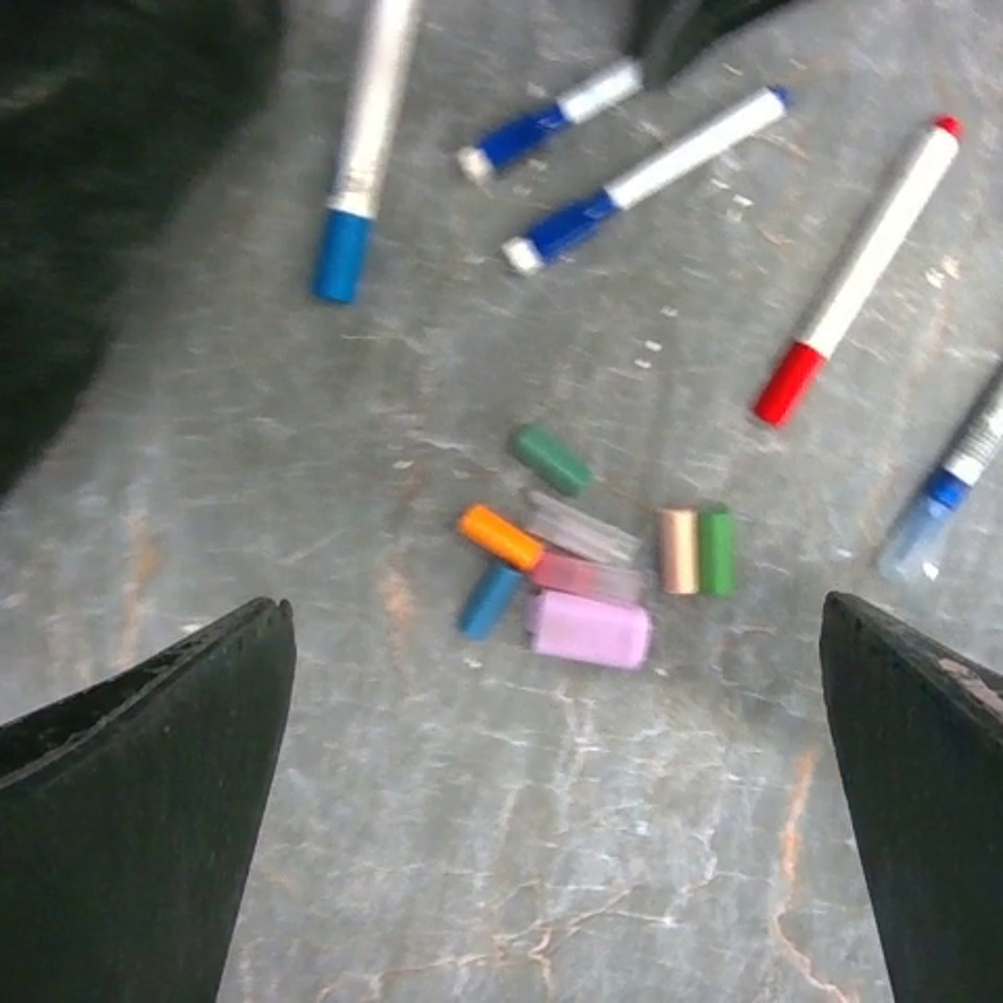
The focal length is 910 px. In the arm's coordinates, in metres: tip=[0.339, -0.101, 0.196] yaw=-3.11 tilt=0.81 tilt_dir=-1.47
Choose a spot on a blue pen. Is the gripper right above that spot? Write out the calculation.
Blue pen: pixel (918, 538)
Going straight down, the gripper lands at: (595, 518)
Gap right in the picture ≈ 0.117 m
Gap up in the picture ≈ -0.007 m
Picture right, in the arm's axes = (cos(yaw), sin(yaw)) = (cos(-3.11), sin(-3.11)) = (-1.000, -0.032)
Picture up, in the arm's axes = (-sin(yaw), cos(yaw)) = (0.032, -1.000)
Move = gap right · picture right + gap up · picture up = 0.117 · (-1.000, -0.032) + (-0.007) · (0.032, -1.000) = (-0.117, 0.003) m
New position = tip + move = (0.339, -0.101) + (-0.117, 0.003) = (0.222, -0.098) m
Length of the move = √((-0.117)² + 0.003²) = 0.117 m
Lined up (within 0.02 m)? 0.117 ≥ 0.02, so no
